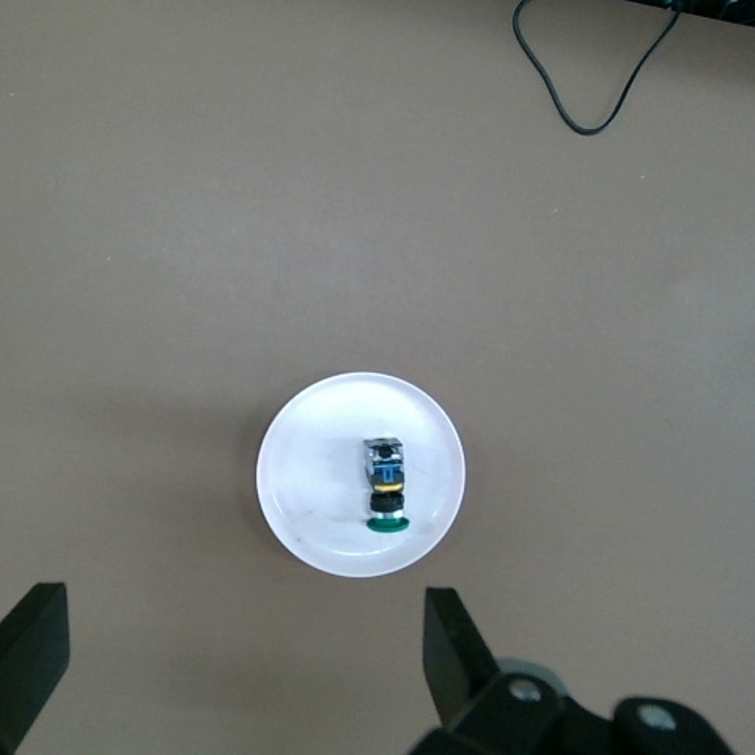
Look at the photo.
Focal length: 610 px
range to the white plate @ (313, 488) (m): 0.551
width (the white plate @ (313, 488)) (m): 0.185
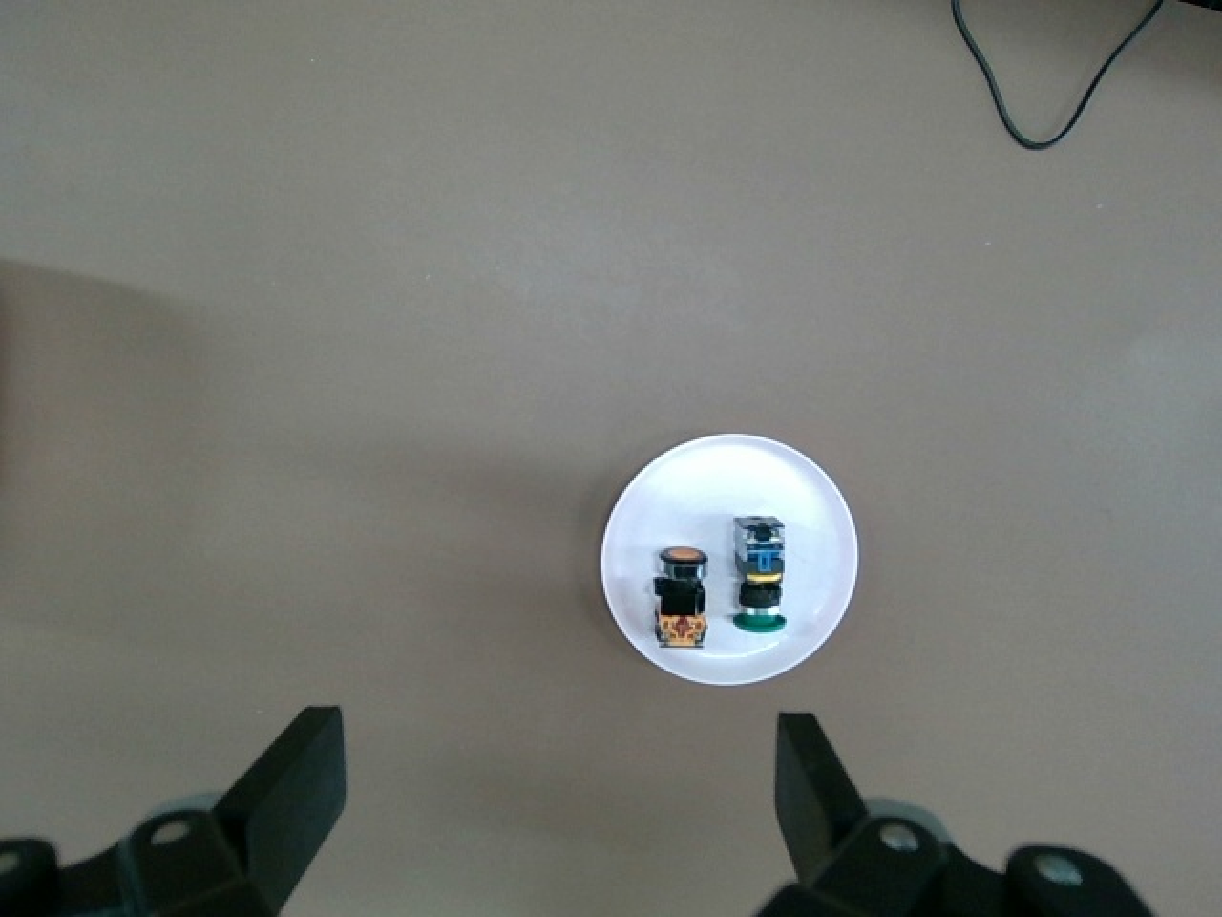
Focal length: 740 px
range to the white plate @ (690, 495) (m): 0.536
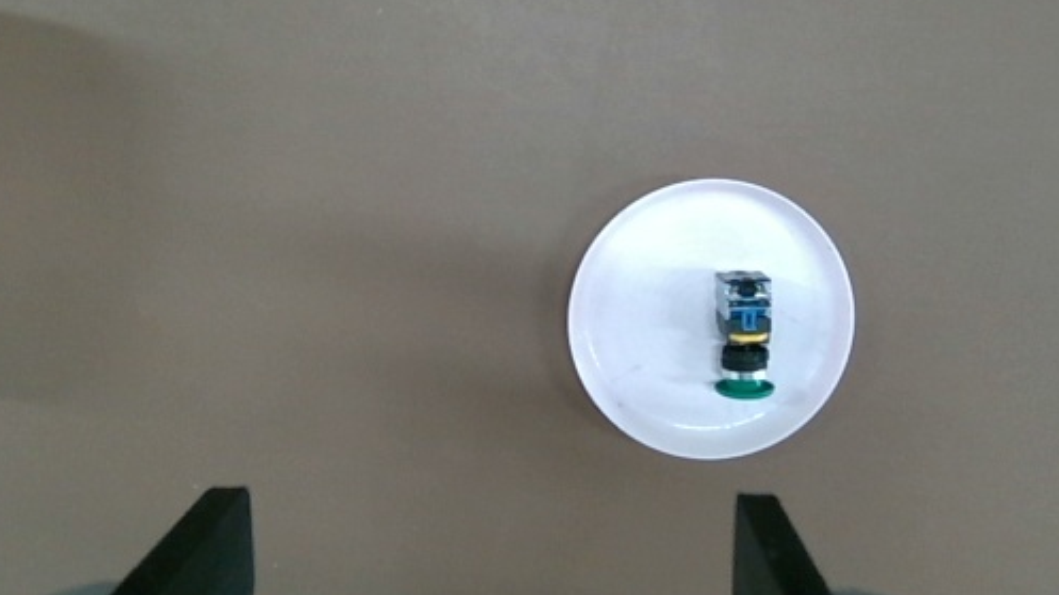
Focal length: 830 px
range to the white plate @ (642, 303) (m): 0.546
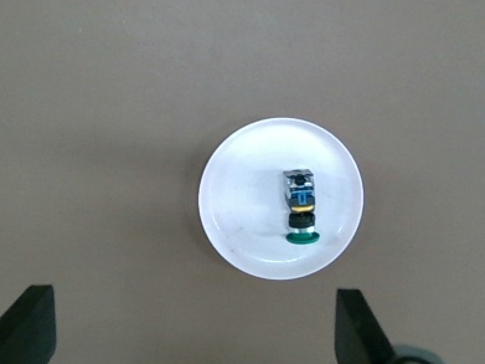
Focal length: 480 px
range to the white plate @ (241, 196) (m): 0.549
